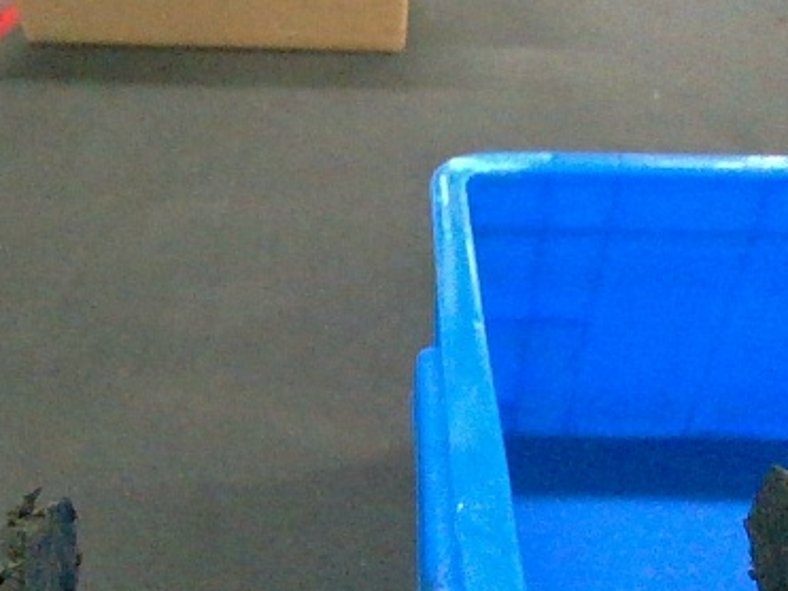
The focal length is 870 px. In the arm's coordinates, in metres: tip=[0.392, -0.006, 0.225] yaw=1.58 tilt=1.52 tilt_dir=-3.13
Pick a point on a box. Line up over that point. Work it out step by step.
Box: at (665, 328)
Where the gripper would land: below the picture
Gap right in the picture ≈ 0.143 m
Gap up in the picture ≈ 0.277 m
Picture right, in the arm's axes = (cos(yaw), sin(yaw)) = (cos(1.58), sin(1.58)) = (-0.009, 1.000)
Picture up, in the arm's axes = (-sin(yaw), cos(yaw)) = (-1.000, -0.009)
Move = gap right * picture right + gap up * picture up = 0.143 * (-0.009, 1.000) + 0.277 * (-1.000, -0.009) = (-0.278, 0.141) m
New position = tip + move = (0.392, -0.006) + (-0.278, 0.141) = (0.114, 0.135) m
Length of the move = sqrt((-0.278)^2 + 0.141^2) = 0.312 m
Lined up before moving (within 0.02 m)? 0.312 >= 0.02, so no
